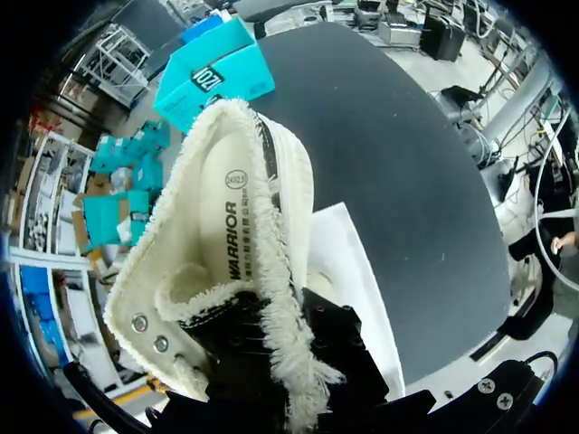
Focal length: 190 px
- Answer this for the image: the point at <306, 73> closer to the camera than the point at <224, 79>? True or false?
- false
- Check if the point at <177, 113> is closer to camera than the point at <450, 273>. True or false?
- false
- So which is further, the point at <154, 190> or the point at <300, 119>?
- The point at <154, 190> sits farther back.
